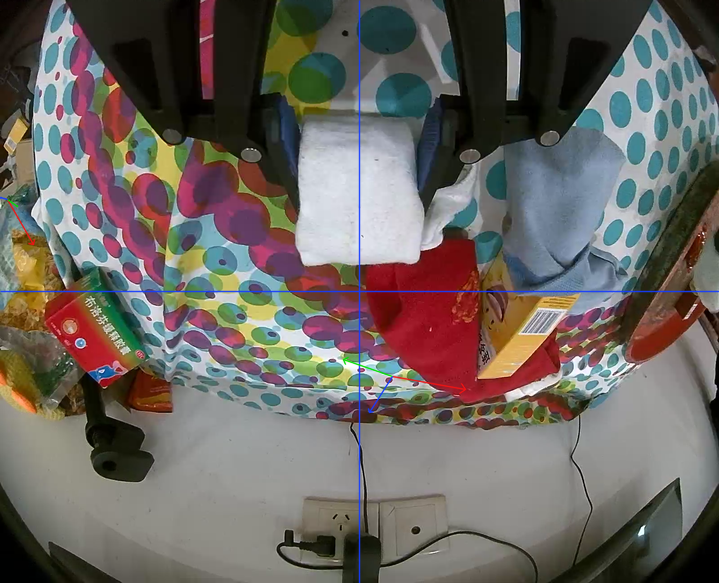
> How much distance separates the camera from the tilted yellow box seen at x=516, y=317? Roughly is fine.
The tilted yellow box seen at x=516, y=317 sits about 13 cm away.
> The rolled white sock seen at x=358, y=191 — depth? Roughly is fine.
The rolled white sock seen at x=358, y=191 sits about 10 cm away.
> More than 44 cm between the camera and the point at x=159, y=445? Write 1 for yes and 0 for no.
0
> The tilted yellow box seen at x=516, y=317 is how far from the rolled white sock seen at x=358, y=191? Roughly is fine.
It comes to 11 cm.
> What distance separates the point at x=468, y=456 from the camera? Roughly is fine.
The camera is 30 cm from the point at x=468, y=456.
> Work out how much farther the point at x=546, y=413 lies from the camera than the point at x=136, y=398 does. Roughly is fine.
Around 8 cm, I think.
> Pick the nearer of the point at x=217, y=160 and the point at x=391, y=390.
The point at x=217, y=160 is the nearer one.
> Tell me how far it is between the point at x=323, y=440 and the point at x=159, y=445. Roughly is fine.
About 22 cm.
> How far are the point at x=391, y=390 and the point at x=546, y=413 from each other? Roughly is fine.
I get 29 cm.
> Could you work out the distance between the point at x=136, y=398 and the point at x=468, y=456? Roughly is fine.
Estimated: 45 cm.
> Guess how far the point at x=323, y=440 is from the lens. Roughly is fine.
About 29 cm from the camera.
